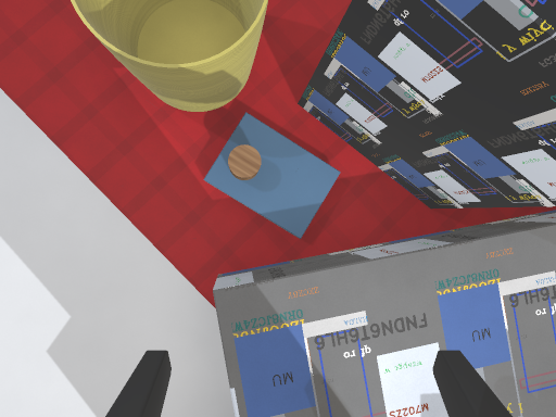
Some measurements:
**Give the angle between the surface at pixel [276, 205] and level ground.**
0°

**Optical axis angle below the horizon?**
84°

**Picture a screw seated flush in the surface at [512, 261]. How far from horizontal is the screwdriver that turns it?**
90°

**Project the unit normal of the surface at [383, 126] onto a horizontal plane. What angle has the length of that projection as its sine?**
90°

